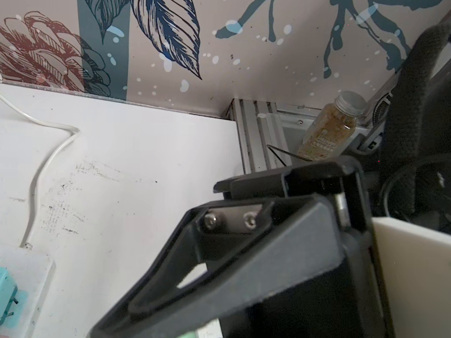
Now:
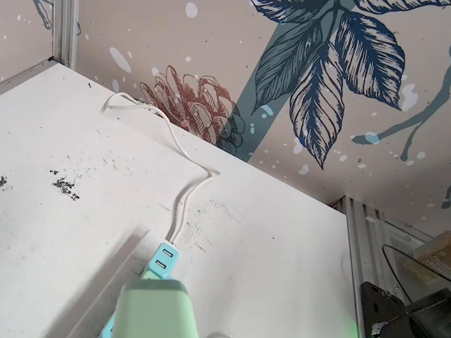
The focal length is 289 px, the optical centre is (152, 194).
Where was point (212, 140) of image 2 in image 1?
[79, 87]
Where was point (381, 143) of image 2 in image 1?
[245, 29]
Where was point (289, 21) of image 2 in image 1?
out of view
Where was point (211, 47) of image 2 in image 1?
out of view
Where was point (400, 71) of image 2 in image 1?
out of view
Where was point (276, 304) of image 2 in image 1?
hidden
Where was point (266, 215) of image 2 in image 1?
[146, 157]
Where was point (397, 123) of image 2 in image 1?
[252, 0]
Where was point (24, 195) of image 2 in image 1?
out of view
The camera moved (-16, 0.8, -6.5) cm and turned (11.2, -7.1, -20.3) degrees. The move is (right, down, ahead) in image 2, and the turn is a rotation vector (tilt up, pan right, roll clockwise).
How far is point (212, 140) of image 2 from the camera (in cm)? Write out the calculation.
Match in image 1: (79, 87)
Lens distortion: small, but non-square pixels can throw off triangulation
Depth by eye ≈ 69.5 cm
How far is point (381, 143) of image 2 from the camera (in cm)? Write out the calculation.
Match in image 1: (245, 29)
Lens distortion: small, but non-square pixels can throw off triangulation
Depth by eye ≈ 54.2 cm
